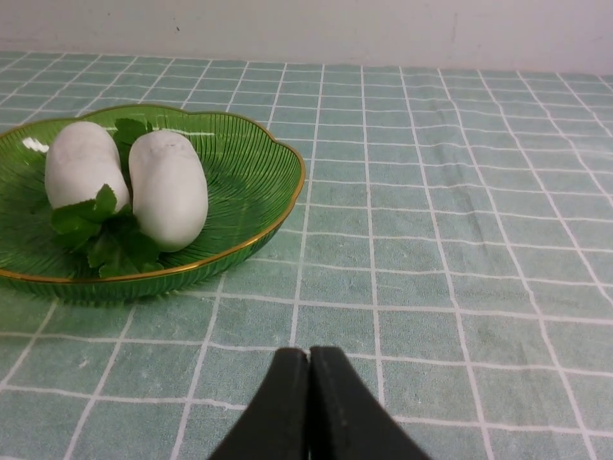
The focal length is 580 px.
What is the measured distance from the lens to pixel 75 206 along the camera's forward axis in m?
0.342

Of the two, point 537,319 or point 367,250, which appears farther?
point 367,250

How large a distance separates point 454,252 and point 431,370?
116mm

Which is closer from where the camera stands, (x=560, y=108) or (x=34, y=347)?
(x=34, y=347)

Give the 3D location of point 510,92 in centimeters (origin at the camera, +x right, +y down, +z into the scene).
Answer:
(22.9, -15.5, 66.4)

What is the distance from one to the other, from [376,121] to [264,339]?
0.330 meters

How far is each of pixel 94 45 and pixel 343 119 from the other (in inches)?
14.95

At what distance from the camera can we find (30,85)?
65.4 cm

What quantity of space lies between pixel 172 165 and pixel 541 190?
296 millimetres

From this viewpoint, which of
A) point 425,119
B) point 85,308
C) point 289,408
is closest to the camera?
point 289,408

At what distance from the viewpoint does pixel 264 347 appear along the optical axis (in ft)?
1.055

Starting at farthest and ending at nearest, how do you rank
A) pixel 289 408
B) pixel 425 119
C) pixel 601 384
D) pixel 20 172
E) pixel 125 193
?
pixel 425 119 > pixel 20 172 > pixel 125 193 > pixel 601 384 > pixel 289 408

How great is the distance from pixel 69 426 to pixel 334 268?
18.6cm

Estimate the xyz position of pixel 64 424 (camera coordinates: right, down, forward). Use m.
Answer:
(-0.116, 0.093, 0.275)

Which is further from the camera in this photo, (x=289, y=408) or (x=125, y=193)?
(x=125, y=193)

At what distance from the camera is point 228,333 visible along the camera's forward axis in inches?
13.01

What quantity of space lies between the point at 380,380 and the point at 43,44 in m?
0.681

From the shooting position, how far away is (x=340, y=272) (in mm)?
381

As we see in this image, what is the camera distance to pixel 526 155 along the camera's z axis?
1.744 ft

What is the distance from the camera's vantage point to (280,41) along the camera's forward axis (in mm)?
737

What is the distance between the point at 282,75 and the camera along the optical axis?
0.705m

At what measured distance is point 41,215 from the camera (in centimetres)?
42.3

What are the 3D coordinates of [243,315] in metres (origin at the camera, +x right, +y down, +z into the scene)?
(-0.037, 0.051, 0.342)
